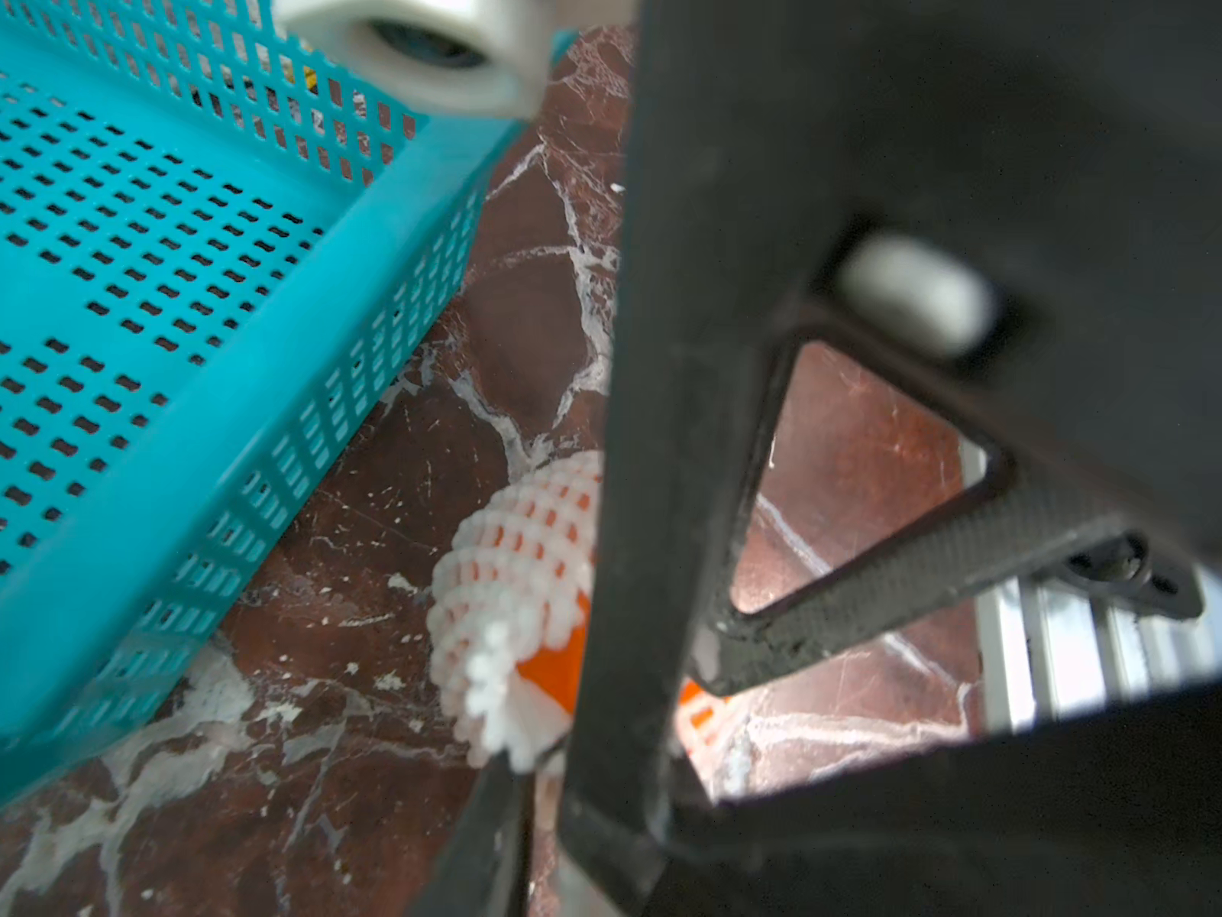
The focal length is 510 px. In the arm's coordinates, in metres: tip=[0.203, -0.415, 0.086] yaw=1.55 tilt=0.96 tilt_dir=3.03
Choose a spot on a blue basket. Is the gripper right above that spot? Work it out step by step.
Blue basket: at (166, 227)
Spot straight below the gripper: (558, 746)
Error right in the picture ≈ -0.167 m
Error up in the picture ≈ 0.178 m
Picture right, in the arm's axes = (cos(yaw), sin(yaw)) = (cos(1.55), sin(1.55)) = (0.021, 1.000)
Picture up, in the arm's axes = (-sin(yaw), cos(yaw)) = (-1.000, 0.021)
Move = error right × picture right + error up × picture up = -0.167 × (0.021, 1.000) + 0.178 × (-1.000, 0.021) = (-0.182, -0.163) m
Goal = tip + move = (0.203, -0.415) + (-0.182, -0.163) = (0.021, -0.578) m
Length of the move = √((-0.182)² + (-0.163)²) = 0.244 m
Lined up (within 0.02 m)? 0.244 ≥ 0.02, so no
